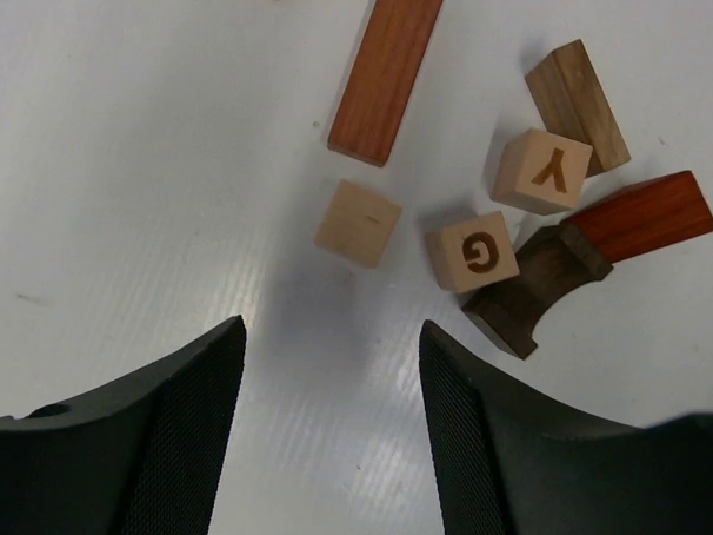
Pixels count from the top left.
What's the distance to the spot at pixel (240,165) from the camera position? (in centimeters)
22.4 centimeters

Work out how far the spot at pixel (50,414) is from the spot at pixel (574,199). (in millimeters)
206 millimeters

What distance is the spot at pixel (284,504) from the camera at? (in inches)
8.9 inches

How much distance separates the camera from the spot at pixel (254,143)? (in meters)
0.224 meters

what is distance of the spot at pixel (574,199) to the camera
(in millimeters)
207 millimeters

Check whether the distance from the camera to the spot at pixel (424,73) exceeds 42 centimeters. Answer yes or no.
no

